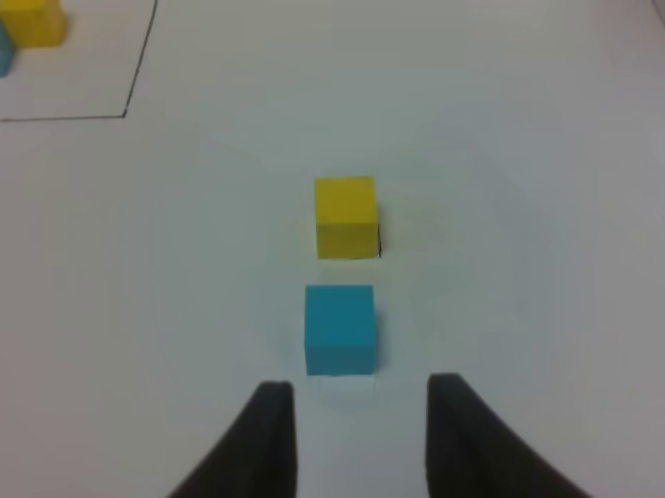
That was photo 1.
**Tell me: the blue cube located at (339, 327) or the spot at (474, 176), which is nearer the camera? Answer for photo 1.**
the blue cube located at (339, 327)

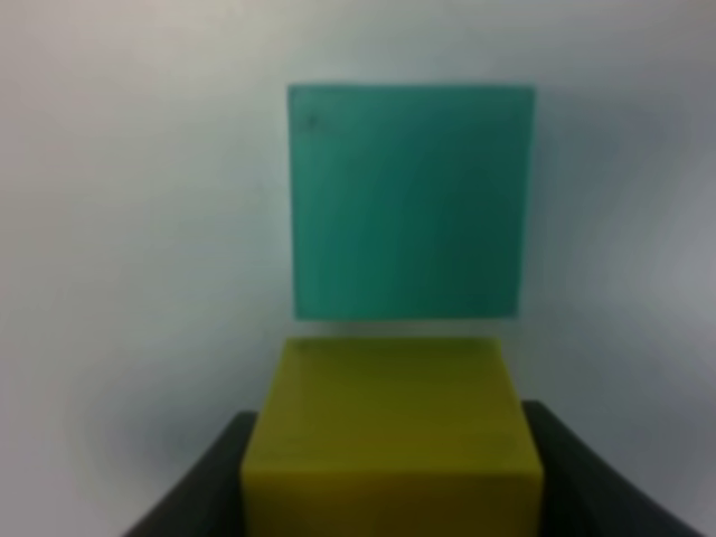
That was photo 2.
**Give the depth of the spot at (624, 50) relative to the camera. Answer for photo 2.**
157 mm

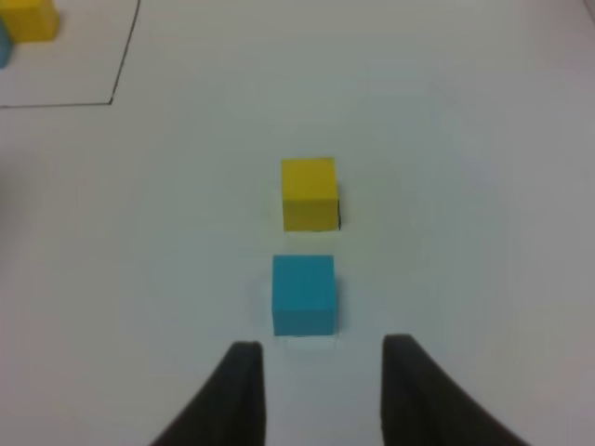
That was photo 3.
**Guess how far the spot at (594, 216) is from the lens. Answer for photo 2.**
167 mm

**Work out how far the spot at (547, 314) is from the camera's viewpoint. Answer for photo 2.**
174 mm

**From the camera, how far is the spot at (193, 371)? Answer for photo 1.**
391 mm

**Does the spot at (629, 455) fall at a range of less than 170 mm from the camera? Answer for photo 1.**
no

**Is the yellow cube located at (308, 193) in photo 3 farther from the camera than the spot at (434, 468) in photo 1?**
yes

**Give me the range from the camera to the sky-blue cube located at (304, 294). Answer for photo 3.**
364 mm

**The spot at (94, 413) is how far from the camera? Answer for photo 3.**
358 mm

